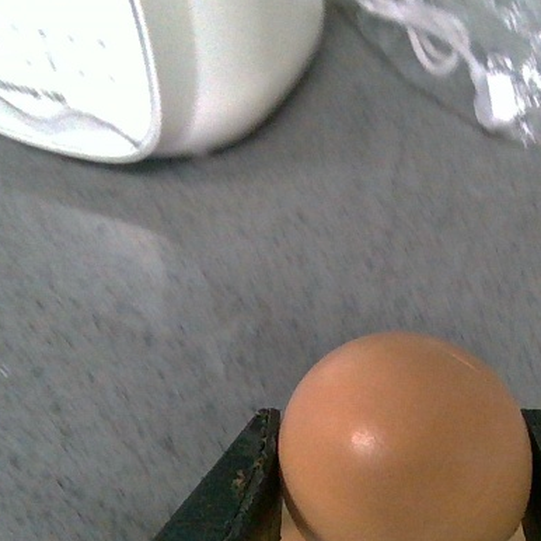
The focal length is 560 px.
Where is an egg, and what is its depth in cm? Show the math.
Pixel: (404, 443)
Edges: (290, 398), (519, 522)
Size in pixels = sqrt((519 - 290)^2 + (522 - 398)^2) = 260 px
Physical size ≈ 4.0 cm
Distance from the camera = focal length * physical size / size in pixels = 560 * 4.0 / 260 = 8.6 cm
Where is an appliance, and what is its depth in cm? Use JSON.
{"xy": [90, 59], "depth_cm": 26.0}
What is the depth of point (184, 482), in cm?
26.1
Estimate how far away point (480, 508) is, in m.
0.079
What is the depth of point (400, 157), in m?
0.405
